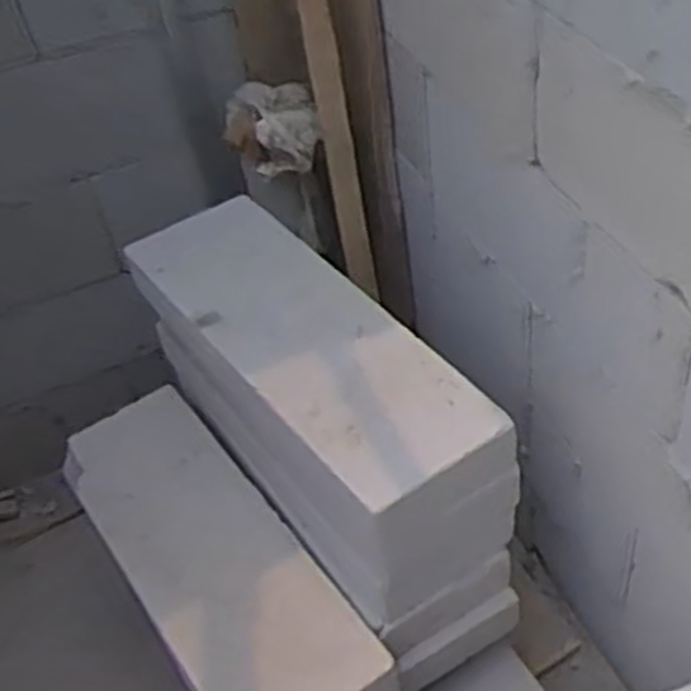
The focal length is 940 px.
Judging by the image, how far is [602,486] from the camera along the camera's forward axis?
1.335m

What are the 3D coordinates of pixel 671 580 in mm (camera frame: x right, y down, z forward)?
(434, 313, 1211)

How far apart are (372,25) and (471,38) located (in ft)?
0.996

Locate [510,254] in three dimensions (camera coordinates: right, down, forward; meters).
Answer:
(0.236, -0.130, 1.336)

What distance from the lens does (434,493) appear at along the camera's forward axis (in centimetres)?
105.4

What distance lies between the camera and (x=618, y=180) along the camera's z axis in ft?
3.243

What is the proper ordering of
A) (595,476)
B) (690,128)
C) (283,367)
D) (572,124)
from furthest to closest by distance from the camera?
(595,476) > (283,367) > (572,124) > (690,128)

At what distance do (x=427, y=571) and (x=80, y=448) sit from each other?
638mm

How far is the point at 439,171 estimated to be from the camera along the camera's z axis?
150.8cm

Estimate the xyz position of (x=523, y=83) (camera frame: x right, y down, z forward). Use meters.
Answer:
(0.212, -0.312, 1.123)

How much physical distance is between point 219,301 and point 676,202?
2.204 ft

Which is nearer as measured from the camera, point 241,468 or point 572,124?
point 572,124

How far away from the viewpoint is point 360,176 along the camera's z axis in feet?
5.403

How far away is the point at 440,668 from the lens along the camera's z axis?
1286mm

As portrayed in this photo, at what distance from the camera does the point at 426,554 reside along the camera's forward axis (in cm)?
111.9

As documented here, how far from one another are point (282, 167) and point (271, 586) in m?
0.695

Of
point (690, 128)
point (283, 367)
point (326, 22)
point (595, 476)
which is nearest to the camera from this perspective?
point (690, 128)

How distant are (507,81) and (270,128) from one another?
1.661 feet

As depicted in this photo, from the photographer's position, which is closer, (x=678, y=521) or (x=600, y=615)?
(x=678, y=521)

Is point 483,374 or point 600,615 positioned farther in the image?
point 483,374

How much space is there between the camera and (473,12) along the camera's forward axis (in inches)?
47.19

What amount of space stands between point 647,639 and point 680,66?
2.888 feet

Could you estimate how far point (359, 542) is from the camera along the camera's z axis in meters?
1.087
